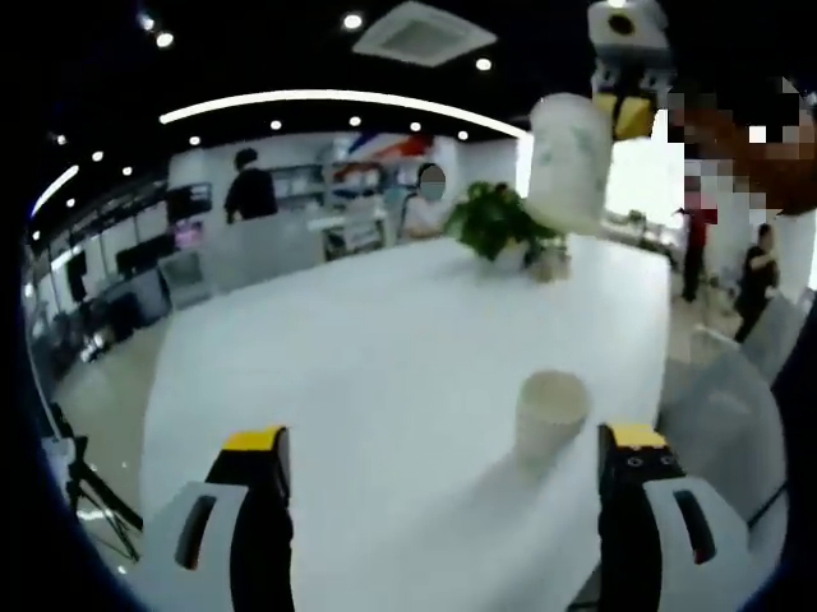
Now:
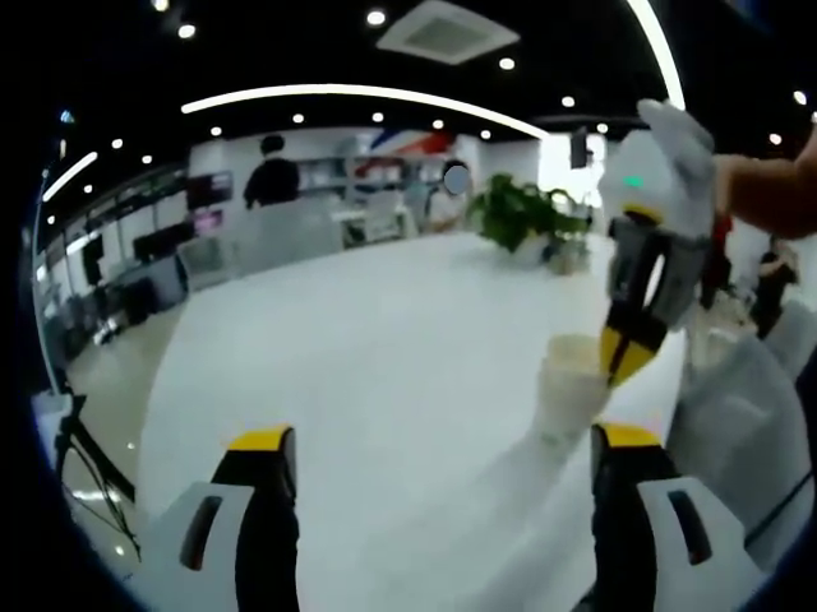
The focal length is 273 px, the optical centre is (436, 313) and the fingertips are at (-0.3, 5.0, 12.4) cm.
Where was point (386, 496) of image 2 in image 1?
[382, 511]
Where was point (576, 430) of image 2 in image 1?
[558, 443]
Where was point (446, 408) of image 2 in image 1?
[434, 425]
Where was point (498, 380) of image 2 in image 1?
[484, 395]
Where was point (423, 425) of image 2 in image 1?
[413, 442]
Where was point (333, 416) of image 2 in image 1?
[326, 436]
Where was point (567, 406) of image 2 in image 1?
[550, 422]
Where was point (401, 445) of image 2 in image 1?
[393, 462]
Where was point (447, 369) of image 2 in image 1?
[434, 387]
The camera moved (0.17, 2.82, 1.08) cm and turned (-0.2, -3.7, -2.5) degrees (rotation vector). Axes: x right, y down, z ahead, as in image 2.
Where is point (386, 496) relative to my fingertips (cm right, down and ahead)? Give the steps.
Match in image 1: (382, 511)
Lens distortion: too large to triangulate
Depth ~ 21.0 cm
Right of the camera ~ -4.7 cm
Down from the camera ~ 17.1 cm
From the fingertips = (right, down, depth) - fingertips = (-4.7, 17.1, 21.0) - (-0.3, 5.0, 12.4) = (-4.4, 12.1, 8.6) cm
Is that point where the fingertips would close? no
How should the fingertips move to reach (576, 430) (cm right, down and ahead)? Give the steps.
Match in image 1: (558, 443)
Lens distortion: too large to triangulate
Depth ~ 21.2 cm
Right of the camera ~ 12.9 cm
Down from the camera ~ 10.8 cm
From the fingertips = (right, down, depth) - fingertips = (12.9, 10.8, 21.2) - (-0.3, 5.0, 12.4) = (13.2, 5.8, 8.8) cm
Is that point where the fingertips would close? no
